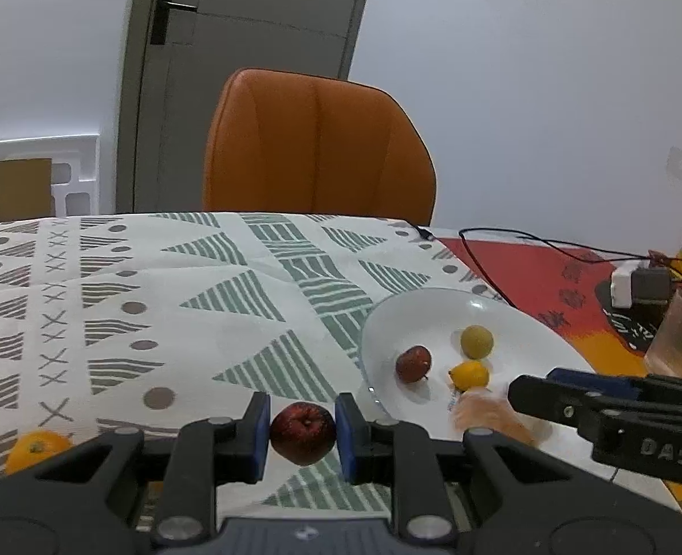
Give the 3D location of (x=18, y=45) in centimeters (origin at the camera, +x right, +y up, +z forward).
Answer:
(-110.7, 85.1, 101.2)

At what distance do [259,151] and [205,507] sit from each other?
67.2 centimetres

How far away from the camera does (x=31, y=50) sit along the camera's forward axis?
1.05m

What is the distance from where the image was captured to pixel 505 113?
40.11 inches

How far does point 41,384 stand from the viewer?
0.664 feet

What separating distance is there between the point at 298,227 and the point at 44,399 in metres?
0.34

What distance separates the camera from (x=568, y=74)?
82.6 centimetres

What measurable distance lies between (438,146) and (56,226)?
1.13m

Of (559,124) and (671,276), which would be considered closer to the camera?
(671,276)

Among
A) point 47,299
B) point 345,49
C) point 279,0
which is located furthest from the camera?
point 345,49

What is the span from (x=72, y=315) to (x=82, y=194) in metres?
1.41

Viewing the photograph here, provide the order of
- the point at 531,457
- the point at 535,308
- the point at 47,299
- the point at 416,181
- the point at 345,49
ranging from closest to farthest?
1. the point at 531,457
2. the point at 47,299
3. the point at 535,308
4. the point at 416,181
5. the point at 345,49

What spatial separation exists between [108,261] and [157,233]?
7.4cm

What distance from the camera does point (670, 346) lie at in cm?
39.5

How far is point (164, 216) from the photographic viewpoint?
43.6 centimetres

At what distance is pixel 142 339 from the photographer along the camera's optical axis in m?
0.27

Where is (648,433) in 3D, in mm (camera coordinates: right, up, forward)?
(116, -55, 120)

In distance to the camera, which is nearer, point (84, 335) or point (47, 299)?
point (84, 335)

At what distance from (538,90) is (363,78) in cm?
84.4

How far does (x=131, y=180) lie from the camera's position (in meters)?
1.50

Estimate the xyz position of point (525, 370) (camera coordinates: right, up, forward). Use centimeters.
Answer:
(15.7, -7.6, 33.2)

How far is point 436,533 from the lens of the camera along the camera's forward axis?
5.7cm

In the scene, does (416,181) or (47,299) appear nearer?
(47,299)
